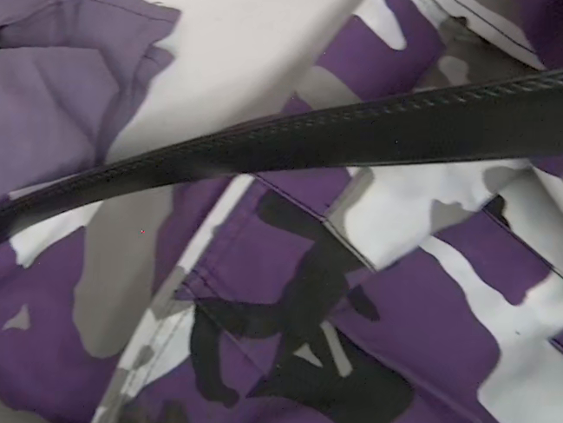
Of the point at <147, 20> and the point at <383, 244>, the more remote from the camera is the point at <147, 20>.
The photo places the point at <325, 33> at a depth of 389 mm.
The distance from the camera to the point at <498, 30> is 329 mm.
